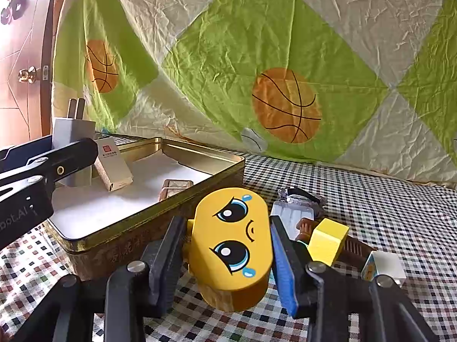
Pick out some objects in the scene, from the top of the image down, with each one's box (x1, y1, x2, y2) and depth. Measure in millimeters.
- small metal rectangular object: [67, 98, 77, 119]; 143 mm
- small metal rectangular object: [75, 98, 85, 120]; 142 mm
- small white box: [94, 137, 133, 191]; 306 mm
- small metal rectangular object: [42, 138, 245, 280]; 149 mm
- yellow block: [308, 219, 349, 266]; 160 mm
- small white box: [361, 250, 406, 286]; 164 mm

